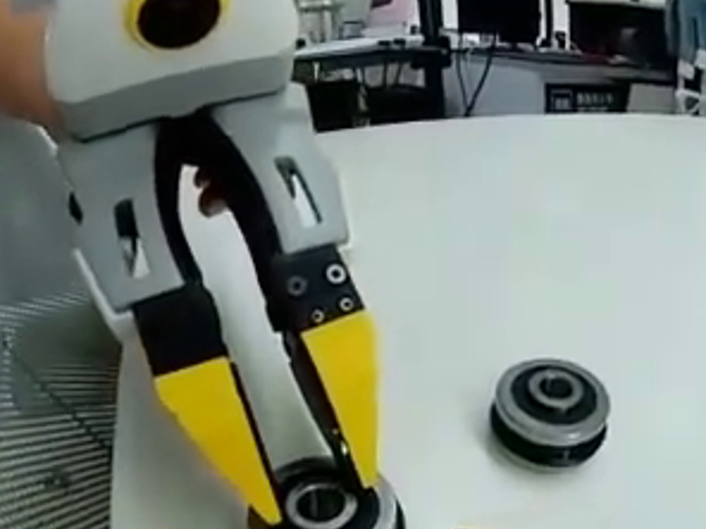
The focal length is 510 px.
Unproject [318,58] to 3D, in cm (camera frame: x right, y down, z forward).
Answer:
(-4.9, -33.0, 75.7)

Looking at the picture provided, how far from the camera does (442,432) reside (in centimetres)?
17.3

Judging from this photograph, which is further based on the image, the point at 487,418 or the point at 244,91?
the point at 487,418

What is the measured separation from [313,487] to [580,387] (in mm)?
97

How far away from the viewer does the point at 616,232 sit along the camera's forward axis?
0.331 metres

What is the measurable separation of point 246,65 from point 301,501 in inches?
5.02

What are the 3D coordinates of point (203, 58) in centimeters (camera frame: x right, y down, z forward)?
(-4.1, -6.0, 13.2)

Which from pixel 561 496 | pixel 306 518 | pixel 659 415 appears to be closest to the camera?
pixel 306 518

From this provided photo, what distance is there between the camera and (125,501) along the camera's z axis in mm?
146

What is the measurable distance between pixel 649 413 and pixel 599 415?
42 millimetres

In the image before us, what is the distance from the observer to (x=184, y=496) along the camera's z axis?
14.9 cm

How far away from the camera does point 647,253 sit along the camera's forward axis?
0.978 ft

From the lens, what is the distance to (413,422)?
178 millimetres

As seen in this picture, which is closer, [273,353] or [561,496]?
[561,496]

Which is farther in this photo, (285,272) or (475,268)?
(475,268)

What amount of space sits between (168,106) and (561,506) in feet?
0.578

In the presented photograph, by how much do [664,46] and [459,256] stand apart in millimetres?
2490

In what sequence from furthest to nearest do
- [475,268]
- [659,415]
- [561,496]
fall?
[475,268] → [659,415] → [561,496]

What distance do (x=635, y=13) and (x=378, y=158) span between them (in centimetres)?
279.6

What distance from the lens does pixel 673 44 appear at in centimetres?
186.3

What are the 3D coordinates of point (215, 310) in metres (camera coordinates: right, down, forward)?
(-0.036, 0.012, 0.130)

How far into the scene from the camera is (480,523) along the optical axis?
13.6 cm

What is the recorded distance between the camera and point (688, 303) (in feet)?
0.788
